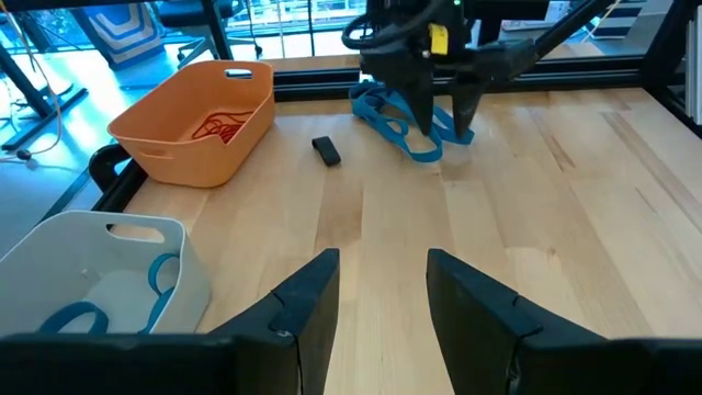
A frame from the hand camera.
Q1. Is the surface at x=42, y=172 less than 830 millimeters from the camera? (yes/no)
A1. No.

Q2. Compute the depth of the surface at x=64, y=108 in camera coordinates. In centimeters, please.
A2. 251 centimeters.

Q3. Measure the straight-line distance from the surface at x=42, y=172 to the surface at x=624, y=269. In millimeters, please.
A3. 2625 millimeters.

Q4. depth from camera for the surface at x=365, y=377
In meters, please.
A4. 0.26 meters.

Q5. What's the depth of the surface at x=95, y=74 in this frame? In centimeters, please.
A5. 289 centimeters.

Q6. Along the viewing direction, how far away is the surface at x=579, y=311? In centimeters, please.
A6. 29 centimeters.

